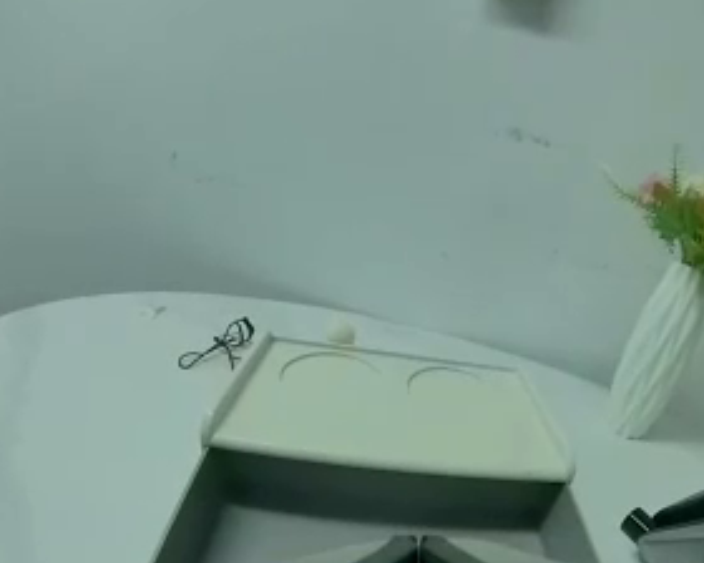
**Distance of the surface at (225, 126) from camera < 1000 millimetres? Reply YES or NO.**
YES

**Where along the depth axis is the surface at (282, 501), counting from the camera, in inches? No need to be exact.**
9

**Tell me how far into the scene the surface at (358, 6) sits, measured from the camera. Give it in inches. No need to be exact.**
20

